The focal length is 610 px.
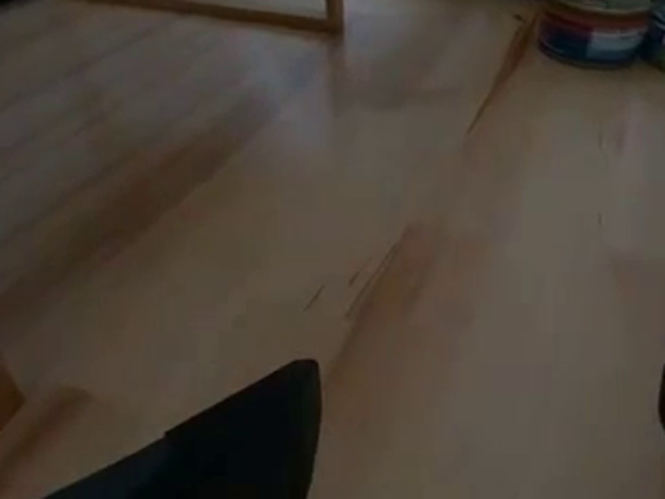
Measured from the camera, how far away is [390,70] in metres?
0.433

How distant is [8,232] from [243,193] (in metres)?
0.104

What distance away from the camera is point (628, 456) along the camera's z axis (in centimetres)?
19.0

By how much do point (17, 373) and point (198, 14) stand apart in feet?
1.185

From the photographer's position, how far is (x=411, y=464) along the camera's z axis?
7.71 inches

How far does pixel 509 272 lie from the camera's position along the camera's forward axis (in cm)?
26.6

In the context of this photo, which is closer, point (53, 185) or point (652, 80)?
point (53, 185)

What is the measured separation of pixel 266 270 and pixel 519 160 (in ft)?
0.526

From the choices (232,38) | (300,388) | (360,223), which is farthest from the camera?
(232,38)

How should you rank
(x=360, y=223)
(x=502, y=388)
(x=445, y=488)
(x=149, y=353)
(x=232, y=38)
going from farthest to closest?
(x=232, y=38) > (x=360, y=223) > (x=149, y=353) > (x=502, y=388) > (x=445, y=488)

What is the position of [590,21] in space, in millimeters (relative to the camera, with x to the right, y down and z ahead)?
(184, -164, 420)

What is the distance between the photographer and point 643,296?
0.819 ft

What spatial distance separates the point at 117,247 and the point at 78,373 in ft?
0.236

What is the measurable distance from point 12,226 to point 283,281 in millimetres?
130

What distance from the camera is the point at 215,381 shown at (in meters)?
0.229

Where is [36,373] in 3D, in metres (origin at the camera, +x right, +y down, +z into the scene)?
(-0.104, 0.045, 0.236)

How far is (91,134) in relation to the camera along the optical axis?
37.0cm

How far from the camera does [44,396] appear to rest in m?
0.228

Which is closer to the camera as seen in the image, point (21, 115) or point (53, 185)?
point (53, 185)

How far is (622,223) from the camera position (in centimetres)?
29.0

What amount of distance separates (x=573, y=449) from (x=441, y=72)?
0.305 m

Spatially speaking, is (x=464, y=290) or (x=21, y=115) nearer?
(x=464, y=290)

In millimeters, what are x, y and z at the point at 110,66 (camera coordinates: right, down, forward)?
(-143, -120, 441)
